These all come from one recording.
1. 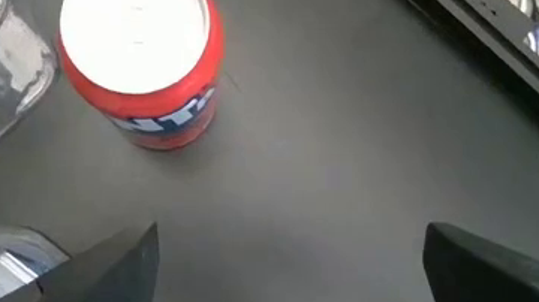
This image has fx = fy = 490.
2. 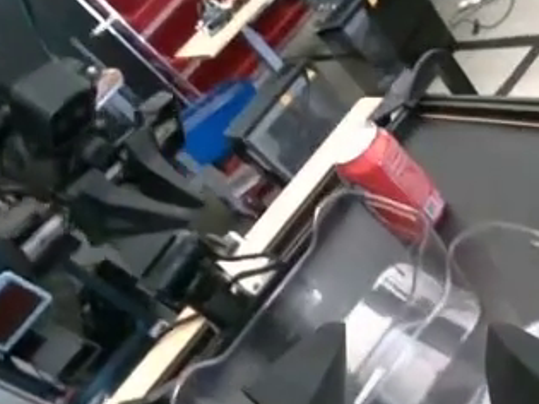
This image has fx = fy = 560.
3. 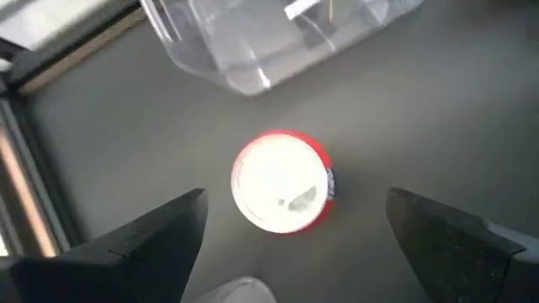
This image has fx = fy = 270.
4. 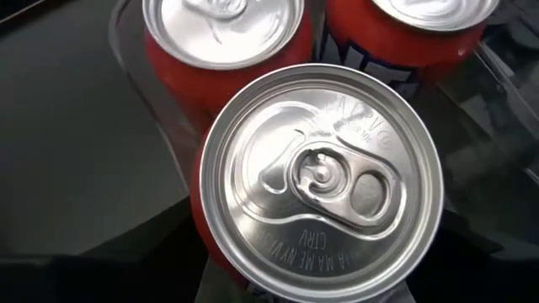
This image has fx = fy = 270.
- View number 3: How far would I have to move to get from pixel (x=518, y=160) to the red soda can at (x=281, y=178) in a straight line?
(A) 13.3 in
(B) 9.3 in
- (B)
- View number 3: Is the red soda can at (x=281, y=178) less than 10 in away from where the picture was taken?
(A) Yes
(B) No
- (A)
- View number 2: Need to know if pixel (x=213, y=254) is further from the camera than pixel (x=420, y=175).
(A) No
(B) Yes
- (B)
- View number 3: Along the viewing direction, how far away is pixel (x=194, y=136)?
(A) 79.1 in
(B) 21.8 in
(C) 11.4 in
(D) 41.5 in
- (C)
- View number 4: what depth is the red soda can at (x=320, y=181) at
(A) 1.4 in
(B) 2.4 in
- (B)
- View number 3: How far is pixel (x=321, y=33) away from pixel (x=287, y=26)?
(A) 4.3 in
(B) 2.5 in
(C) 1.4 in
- (C)
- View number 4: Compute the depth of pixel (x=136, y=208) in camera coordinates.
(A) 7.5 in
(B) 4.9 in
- (A)
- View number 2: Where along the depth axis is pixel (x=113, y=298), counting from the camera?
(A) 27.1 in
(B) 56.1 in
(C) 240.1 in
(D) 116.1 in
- (D)
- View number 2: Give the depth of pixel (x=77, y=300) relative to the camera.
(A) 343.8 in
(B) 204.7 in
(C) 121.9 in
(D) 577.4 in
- (C)
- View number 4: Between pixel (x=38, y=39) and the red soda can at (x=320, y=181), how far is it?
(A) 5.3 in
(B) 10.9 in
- (B)
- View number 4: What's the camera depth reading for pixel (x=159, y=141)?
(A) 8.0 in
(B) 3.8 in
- (A)
